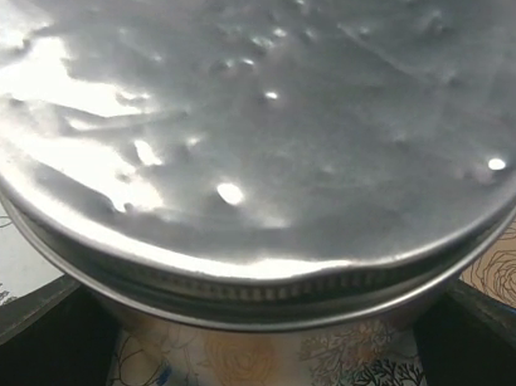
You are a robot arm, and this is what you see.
**from the fingertips, is the round metal lid at column 225, row 93 under 60 mm away**
No

